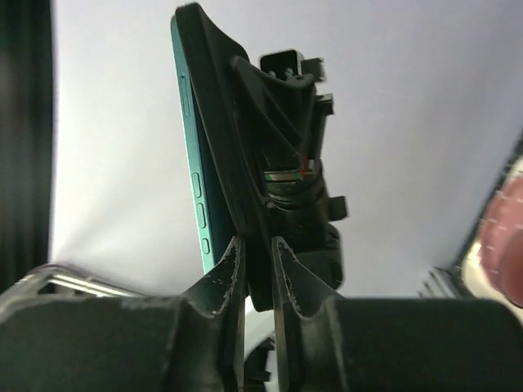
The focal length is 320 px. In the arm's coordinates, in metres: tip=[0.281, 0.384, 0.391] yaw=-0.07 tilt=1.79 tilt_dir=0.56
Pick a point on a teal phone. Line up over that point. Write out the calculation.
Teal phone: at (215, 224)
Where the gripper would land: (260, 241)
Error right in the picture ~ 0.001 m
Error up in the picture ~ 0.011 m
Picture right, in the arm's axes = (cos(yaw), sin(yaw)) = (cos(-0.07), sin(-0.07)) = (0.998, -0.070)
Picture up, in the arm's axes = (-sin(yaw), cos(yaw)) = (0.070, 0.998)
Move = error right * picture right + error up * picture up = 0.001 * (0.998, -0.070) + 0.011 * (0.070, 0.998) = (0.002, 0.011) m
Target = tip + move = (0.281, 0.384) + (0.002, 0.011) = (0.283, 0.395) m
Distance to move = sqrt(0.002**2 + 0.011**2) = 0.011 m
Lined up to begin with (within 0.02 m)? 0.011 < 0.02, so yes
